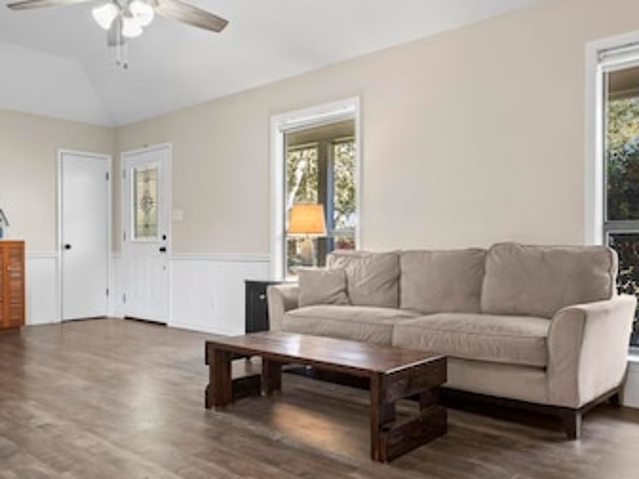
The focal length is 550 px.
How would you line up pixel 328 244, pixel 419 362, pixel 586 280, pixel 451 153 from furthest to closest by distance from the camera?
pixel 328 244
pixel 451 153
pixel 586 280
pixel 419 362

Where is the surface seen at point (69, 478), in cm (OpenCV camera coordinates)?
(-102, 97, 213)

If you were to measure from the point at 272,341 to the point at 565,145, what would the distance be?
228cm

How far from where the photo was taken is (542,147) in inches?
155

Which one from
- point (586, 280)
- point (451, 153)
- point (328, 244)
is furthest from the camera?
point (328, 244)

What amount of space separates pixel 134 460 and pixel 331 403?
135 cm

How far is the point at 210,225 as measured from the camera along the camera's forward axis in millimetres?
5920

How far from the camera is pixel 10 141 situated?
6.01m

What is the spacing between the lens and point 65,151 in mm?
6517

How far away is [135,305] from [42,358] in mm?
2465

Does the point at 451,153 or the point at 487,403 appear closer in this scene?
the point at 487,403

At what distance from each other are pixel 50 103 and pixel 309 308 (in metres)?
4.40

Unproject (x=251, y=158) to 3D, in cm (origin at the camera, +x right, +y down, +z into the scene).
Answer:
(-71, -81, 554)

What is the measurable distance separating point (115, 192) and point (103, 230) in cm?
52

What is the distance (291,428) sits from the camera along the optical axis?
9.43 ft

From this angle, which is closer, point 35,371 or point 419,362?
point 419,362

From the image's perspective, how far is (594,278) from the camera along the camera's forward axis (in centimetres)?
345

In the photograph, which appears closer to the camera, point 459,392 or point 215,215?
point 459,392

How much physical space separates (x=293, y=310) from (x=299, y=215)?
862 millimetres

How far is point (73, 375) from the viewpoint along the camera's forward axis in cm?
376

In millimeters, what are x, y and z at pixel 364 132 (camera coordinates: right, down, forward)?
(345, -906, 4783)

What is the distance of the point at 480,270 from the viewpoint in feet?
12.8

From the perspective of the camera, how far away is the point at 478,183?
4.20 metres
